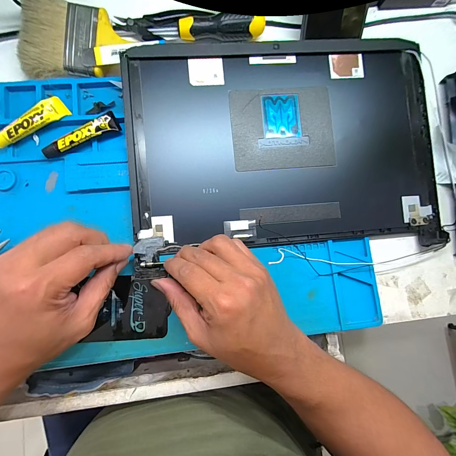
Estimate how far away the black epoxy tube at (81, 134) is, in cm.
28.7
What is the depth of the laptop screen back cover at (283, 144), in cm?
30.7
